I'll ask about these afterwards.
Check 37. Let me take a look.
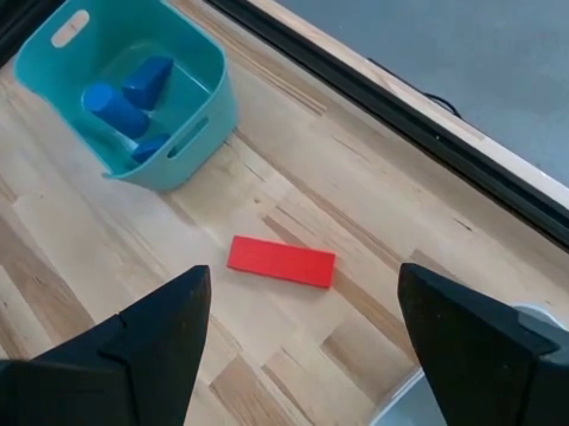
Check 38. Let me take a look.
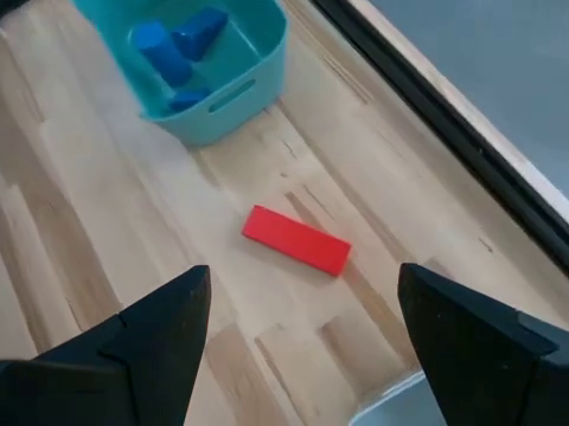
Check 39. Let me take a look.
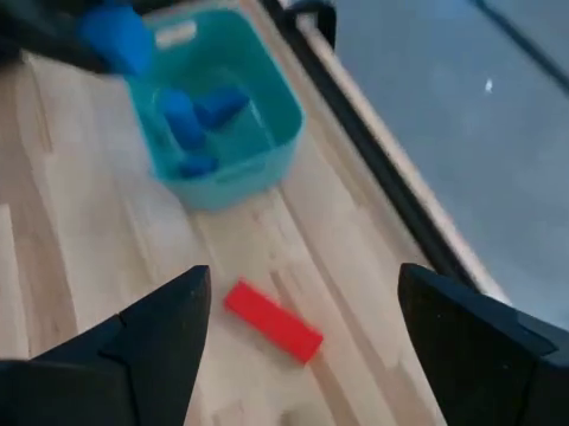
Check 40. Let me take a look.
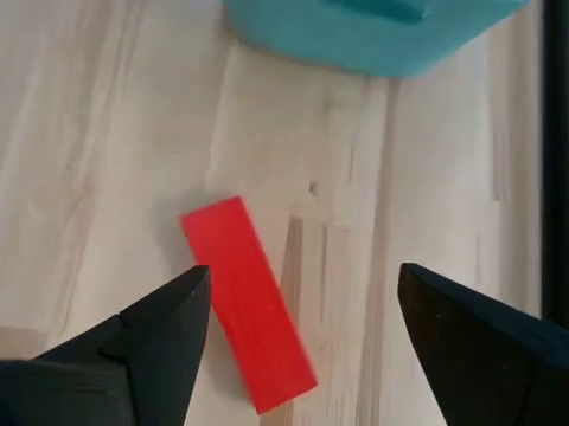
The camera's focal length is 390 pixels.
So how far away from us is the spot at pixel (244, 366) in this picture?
I'd estimate 0.16 m.
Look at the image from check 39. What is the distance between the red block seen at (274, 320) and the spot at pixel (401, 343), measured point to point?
It comes to 0.11 m.
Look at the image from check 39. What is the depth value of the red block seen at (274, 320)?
0.33 m.
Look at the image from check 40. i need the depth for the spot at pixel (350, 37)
I'd say 0.17 m.
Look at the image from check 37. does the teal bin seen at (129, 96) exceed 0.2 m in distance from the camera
yep
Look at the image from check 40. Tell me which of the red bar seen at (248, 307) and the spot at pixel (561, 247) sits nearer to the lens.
That would be the red bar seen at (248, 307).
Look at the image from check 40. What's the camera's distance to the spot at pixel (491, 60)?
It's about 0.23 m away.
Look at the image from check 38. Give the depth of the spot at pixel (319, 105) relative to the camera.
Around 0.37 m.
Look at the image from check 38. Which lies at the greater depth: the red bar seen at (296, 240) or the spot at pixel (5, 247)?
The farther one is the spot at pixel (5, 247).
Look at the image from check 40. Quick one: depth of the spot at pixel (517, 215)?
It's 0.22 m away.
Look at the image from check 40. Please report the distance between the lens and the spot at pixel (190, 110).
I'd say 0.19 m.
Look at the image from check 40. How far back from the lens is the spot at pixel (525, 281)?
About 0.21 m.
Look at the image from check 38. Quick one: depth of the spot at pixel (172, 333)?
Somewhere near 0.08 m.
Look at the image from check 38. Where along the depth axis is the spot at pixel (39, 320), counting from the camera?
Around 0.35 m.
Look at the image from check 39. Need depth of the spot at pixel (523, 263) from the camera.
Approximately 1.27 m.
